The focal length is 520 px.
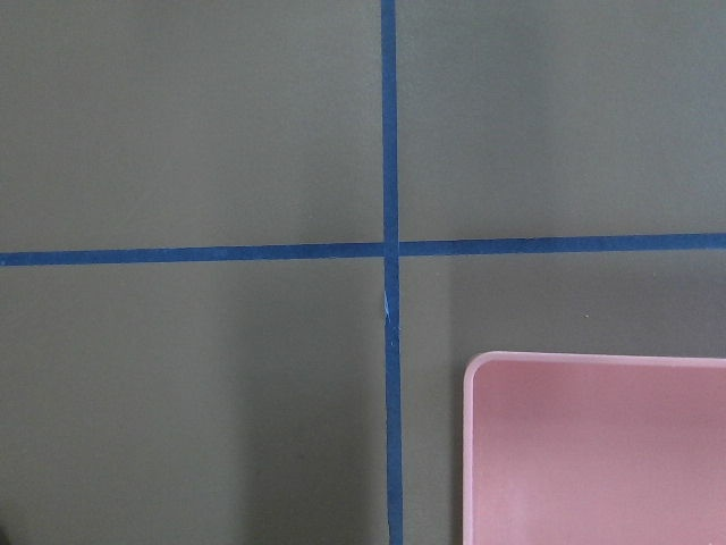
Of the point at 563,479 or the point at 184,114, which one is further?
the point at 184,114

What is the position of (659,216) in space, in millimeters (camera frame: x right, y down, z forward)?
(195, -36, 346)

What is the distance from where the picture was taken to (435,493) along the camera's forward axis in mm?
349

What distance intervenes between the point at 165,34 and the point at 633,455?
0.439 m

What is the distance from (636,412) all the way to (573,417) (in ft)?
0.130

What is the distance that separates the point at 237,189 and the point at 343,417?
0.178 m

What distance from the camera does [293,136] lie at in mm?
376

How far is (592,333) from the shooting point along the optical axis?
1.131 ft

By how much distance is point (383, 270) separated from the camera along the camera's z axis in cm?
36.3

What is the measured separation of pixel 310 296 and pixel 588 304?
0.187 m

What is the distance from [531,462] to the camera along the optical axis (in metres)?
0.339

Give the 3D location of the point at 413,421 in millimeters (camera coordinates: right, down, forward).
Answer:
(33, 102, 354)

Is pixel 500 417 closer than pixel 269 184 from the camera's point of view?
Yes

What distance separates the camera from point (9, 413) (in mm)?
385

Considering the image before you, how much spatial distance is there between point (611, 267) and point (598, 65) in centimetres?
13.8

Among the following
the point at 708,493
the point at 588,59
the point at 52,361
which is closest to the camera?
the point at 708,493

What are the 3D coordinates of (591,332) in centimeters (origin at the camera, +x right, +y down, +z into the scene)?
(14.9, 4.0, 34.5)

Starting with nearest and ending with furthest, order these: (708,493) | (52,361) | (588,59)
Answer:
1. (708,493)
2. (588,59)
3. (52,361)

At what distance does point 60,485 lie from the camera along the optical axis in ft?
1.235

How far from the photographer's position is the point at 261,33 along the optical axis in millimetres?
384

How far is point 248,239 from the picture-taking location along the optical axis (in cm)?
37.4

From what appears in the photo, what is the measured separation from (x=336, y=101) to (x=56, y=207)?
0.223 meters

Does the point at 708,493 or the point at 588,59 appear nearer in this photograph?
the point at 708,493
